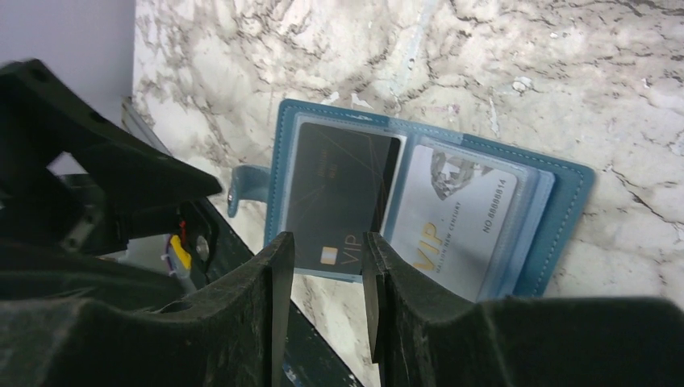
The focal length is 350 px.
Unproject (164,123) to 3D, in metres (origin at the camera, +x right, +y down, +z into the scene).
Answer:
(-0.249, -0.099, 0.479)

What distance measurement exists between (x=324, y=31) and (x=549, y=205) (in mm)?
178

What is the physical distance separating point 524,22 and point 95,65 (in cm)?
64.7

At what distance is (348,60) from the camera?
22.3 cm

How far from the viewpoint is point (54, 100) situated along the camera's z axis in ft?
0.606

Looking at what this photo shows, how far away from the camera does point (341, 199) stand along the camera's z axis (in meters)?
0.194

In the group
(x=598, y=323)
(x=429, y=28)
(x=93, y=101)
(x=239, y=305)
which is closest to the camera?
(x=598, y=323)

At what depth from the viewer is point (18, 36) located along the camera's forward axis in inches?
19.06

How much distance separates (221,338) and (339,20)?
21.5 cm

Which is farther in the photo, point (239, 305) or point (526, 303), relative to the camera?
point (239, 305)

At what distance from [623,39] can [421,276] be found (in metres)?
0.116

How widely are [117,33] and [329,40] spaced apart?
49.6cm

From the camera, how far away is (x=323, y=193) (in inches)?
7.58

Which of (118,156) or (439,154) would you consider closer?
(439,154)

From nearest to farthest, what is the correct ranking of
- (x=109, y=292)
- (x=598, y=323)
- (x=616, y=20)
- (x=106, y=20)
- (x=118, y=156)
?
(x=598, y=323) < (x=616, y=20) < (x=109, y=292) < (x=118, y=156) < (x=106, y=20)

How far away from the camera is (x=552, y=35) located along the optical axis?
0.465ft

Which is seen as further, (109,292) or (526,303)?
(109,292)

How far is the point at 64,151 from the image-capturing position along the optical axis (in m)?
0.201

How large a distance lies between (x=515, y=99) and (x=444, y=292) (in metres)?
0.109

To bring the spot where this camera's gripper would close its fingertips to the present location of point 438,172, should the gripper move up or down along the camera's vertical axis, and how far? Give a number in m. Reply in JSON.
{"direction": "up", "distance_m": 0.030}

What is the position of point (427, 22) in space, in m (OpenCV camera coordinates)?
(0.043, -0.091, 0.181)

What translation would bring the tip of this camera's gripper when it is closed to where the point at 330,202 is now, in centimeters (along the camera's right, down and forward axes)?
(-0.1, -1.4, 4.5)

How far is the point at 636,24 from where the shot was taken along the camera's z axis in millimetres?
123

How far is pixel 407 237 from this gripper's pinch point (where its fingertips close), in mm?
56

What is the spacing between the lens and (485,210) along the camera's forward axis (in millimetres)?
154

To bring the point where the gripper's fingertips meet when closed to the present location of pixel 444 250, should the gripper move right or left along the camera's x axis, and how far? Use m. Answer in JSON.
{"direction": "right", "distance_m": 0.056}

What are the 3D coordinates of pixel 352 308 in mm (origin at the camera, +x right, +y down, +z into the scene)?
(6, 79, 245)
